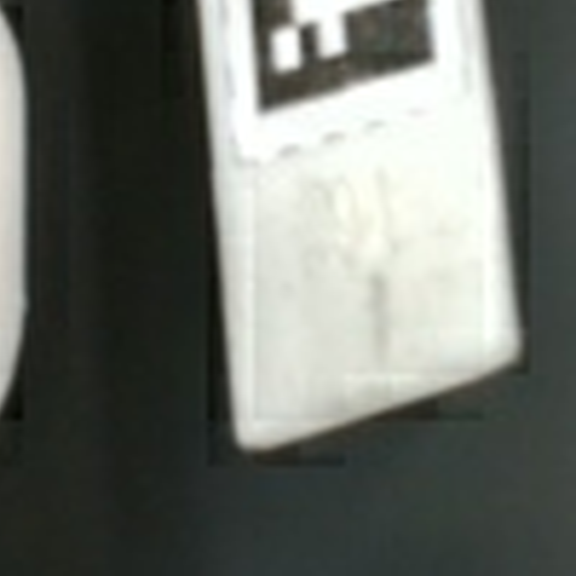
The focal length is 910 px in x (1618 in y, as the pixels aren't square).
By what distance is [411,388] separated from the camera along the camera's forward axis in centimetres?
9.6

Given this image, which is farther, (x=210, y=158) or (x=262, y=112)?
(x=210, y=158)

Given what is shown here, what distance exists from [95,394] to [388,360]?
0.159 feet

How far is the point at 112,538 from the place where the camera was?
0.414 feet

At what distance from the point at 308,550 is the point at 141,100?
4.2 centimetres

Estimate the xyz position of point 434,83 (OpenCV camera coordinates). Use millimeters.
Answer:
(16, -13, 98)

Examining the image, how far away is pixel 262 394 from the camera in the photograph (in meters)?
0.097

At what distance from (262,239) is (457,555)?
4.4cm

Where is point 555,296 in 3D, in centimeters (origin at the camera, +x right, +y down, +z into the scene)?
(3.7, 0.1, 12.5)

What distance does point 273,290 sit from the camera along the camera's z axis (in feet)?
0.320

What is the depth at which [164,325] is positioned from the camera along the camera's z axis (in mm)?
127

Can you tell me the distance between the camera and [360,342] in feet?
0.317

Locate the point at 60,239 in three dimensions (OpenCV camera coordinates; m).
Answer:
(-0.031, -0.004, 0.129)

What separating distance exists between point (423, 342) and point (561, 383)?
37 millimetres

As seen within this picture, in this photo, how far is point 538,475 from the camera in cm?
12.4

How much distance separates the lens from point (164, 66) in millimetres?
129

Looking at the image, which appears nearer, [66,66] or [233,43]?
[233,43]

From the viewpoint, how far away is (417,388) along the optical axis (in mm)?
96
